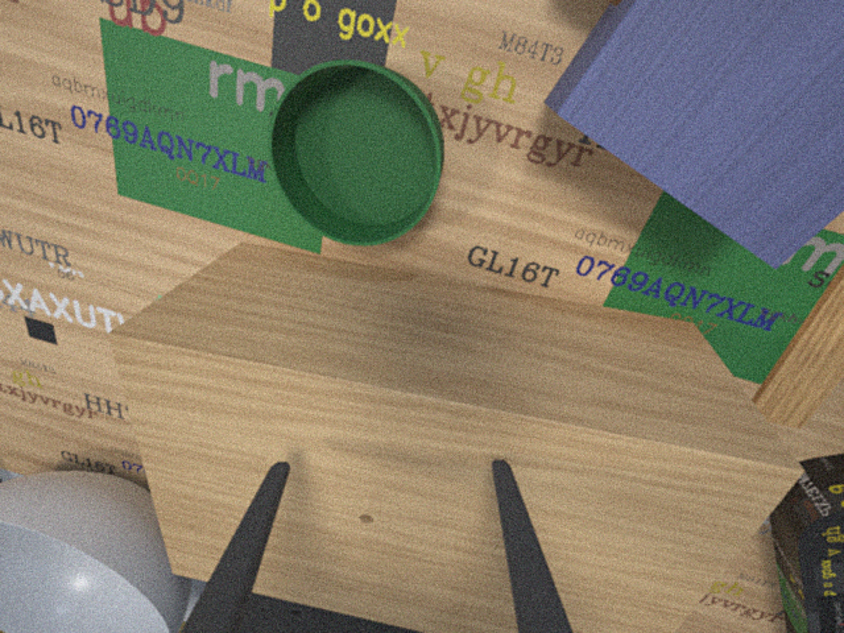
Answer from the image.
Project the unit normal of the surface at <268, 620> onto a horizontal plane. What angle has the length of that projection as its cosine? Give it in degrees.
Approximately 90 deg

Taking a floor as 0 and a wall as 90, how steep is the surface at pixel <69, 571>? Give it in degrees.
Approximately 53 deg

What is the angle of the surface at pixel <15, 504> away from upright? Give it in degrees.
Approximately 6 deg

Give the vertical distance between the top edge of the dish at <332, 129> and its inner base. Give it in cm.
Approximately 1.7 cm

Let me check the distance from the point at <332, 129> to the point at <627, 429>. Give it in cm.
Approximately 12.7 cm

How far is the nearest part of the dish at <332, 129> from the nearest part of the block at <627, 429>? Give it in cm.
Approximately 1.6 cm

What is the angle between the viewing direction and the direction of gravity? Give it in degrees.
Approximately 30 deg

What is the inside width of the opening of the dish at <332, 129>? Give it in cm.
Approximately 5.1 cm

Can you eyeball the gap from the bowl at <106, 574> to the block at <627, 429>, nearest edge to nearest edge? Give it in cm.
Approximately 6.4 cm

